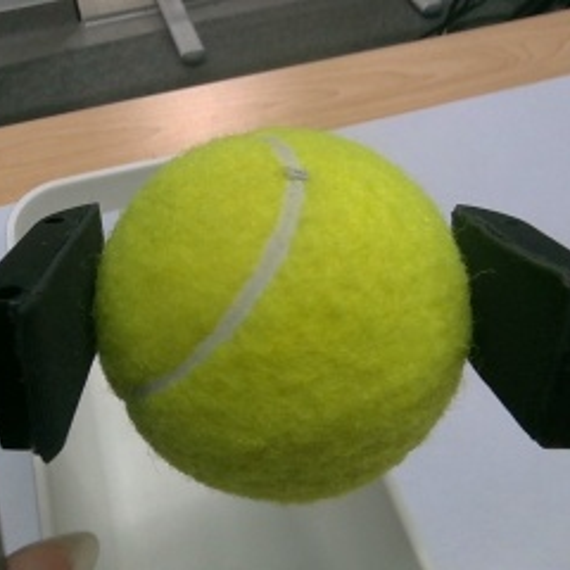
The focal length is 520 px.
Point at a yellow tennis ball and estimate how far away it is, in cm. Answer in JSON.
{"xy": [281, 293], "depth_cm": 6.1}
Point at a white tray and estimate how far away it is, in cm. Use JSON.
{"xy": [167, 523], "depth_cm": 21.8}
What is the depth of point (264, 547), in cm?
21.4
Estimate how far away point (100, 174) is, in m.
0.21
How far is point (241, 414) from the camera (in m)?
0.07
